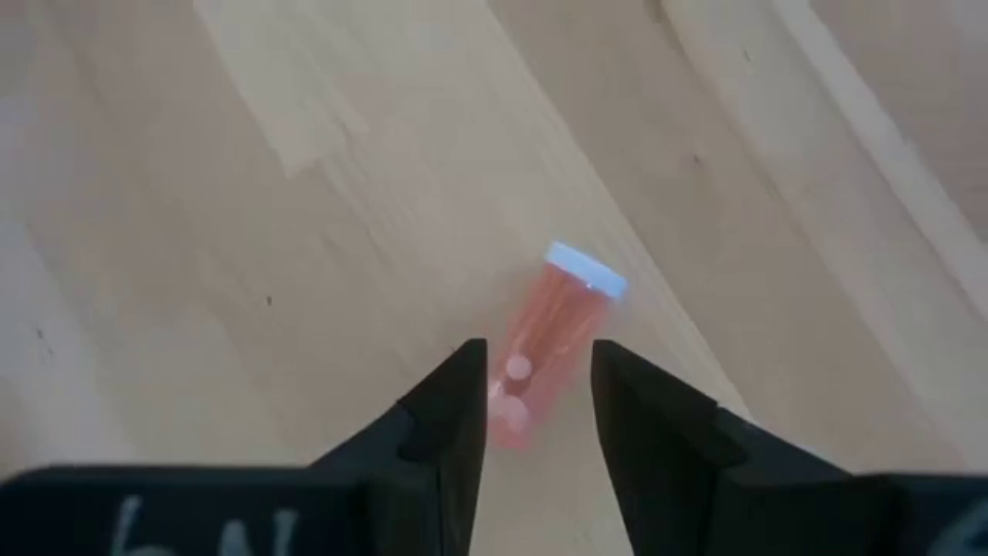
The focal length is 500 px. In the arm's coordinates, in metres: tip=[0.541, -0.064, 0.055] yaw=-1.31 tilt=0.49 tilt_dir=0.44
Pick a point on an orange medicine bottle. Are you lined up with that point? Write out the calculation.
Orange medicine bottle: at (553, 325)
Spot straight below the gripper: (542, 351)
Error right in the picture ~ 0.004 m
Error up in the picture ~ 0.009 m
Picture right, in the arm's axes = (cos(yaw), sin(yaw)) = (cos(-1.31), sin(-1.31)) = (0.258, -0.966)
Picture up, in the arm's axes = (-sin(yaw), cos(yaw)) = (0.966, 0.258)
Move = error right * picture right + error up * picture up = 0.004 * (0.258, -0.966) + 0.009 * (0.966, 0.258) = (0.010, -0.002) m
Goal = tip + move = (0.541, -0.064) + (0.010, -0.002) = (0.551, -0.066) m
Length of the move = sqrt(0.010**2 + (-0.002)**2) = 0.010 m
Lined up (within 0.02 m)? 0.010 < 0.02, so yes
